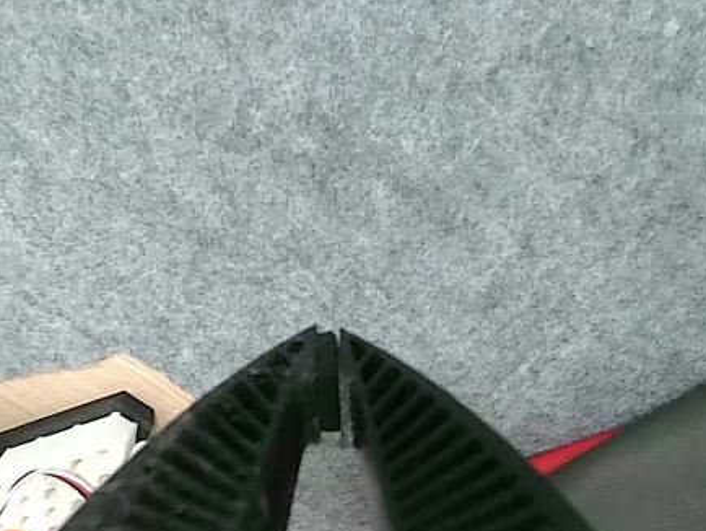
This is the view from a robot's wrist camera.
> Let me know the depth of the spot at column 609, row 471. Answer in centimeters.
25.4
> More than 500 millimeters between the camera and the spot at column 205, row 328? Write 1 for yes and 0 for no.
0
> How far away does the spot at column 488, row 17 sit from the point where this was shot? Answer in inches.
8.2
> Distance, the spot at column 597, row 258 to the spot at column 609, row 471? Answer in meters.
0.075
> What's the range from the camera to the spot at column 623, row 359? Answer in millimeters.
254
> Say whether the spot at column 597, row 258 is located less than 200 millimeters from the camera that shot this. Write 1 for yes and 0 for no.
0
